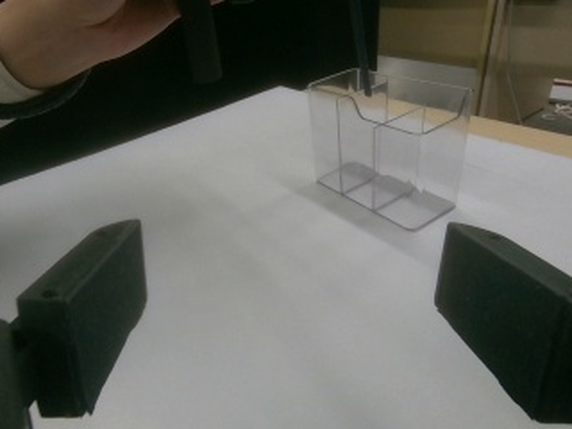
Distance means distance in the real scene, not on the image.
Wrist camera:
How far do you reckon point 429,208 is from point 456,93?
=> 89 mm.
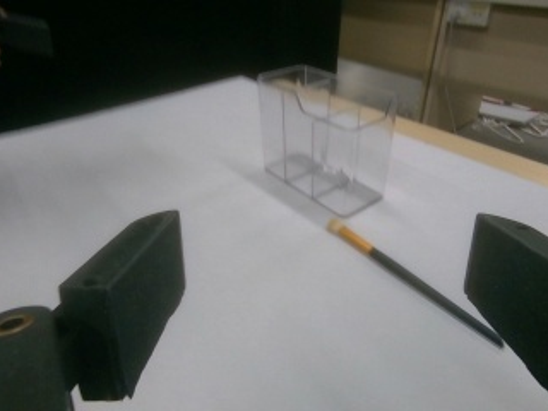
How far do you reckon the thin brush at 406,276 is from point 112,346?
=> 227 mm.
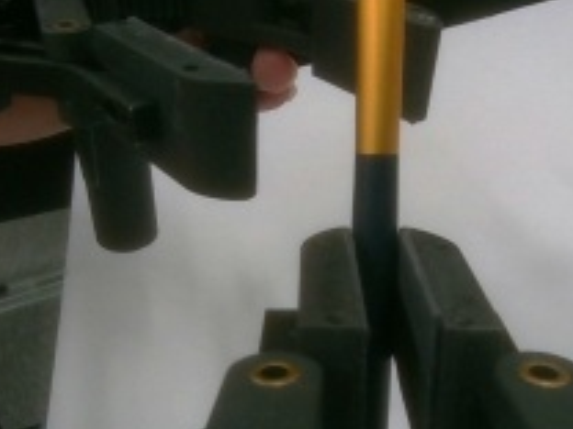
How far do you reckon the ferrule at 376,42 is from point 191,268?
=> 262 mm.
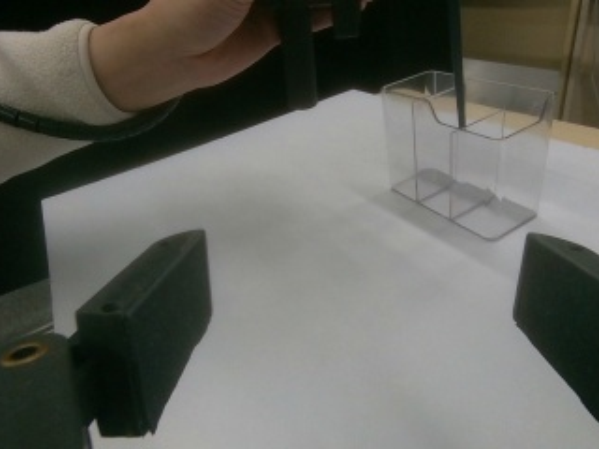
How far do you reckon point 214,347 is from point 219,124?
=> 944 mm.
